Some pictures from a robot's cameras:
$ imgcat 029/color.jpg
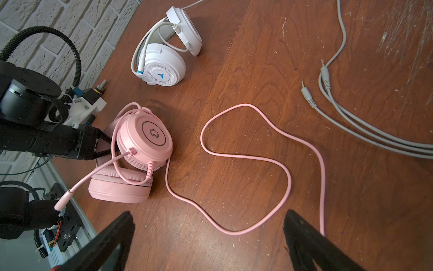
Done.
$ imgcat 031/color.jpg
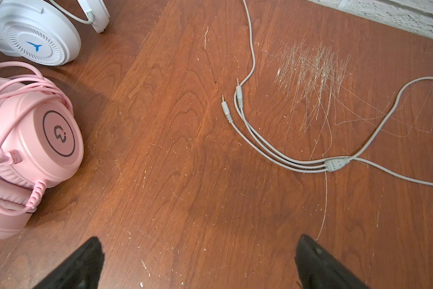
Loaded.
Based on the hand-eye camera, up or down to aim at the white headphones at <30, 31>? Up
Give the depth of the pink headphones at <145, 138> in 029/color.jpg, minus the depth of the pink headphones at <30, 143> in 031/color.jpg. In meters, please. 0.065 m
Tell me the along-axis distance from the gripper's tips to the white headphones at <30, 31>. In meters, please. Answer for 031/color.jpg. 0.224 m
